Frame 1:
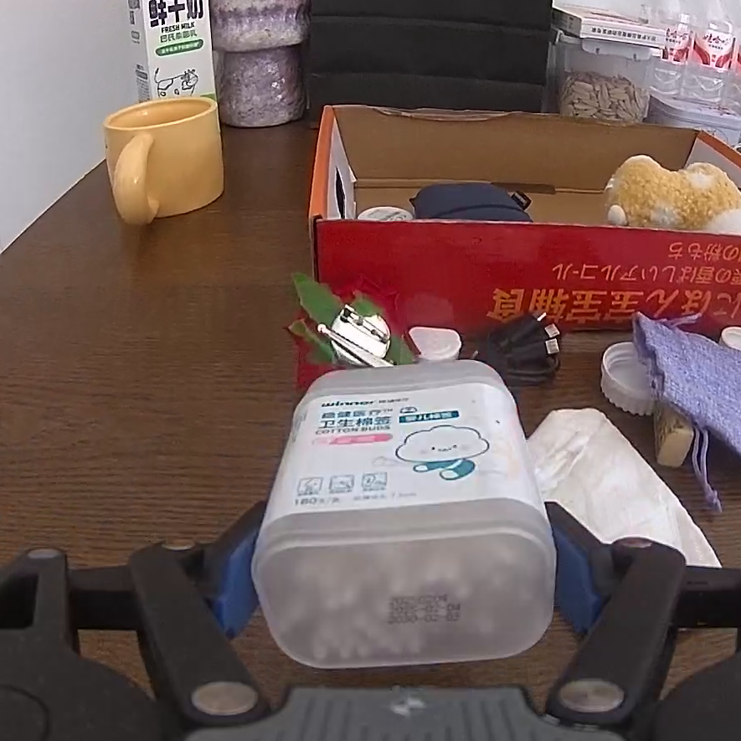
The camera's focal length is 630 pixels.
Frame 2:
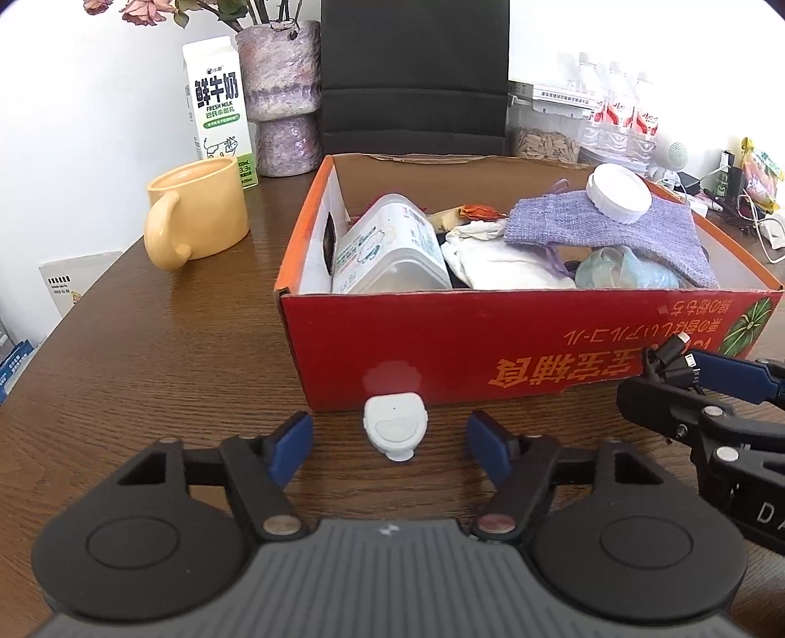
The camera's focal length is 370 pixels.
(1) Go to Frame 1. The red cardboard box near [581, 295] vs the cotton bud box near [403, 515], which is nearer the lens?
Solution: The cotton bud box.
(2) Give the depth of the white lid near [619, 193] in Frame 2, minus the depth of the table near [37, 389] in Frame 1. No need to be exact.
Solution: -4 inches.
